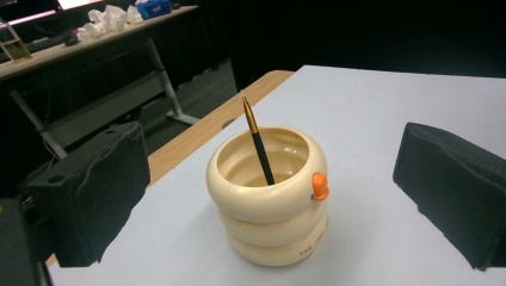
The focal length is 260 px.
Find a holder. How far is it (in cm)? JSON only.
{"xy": [267, 209], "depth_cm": 18.8}
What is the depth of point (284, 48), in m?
1.260
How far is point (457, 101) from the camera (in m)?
0.390
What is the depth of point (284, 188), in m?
0.187
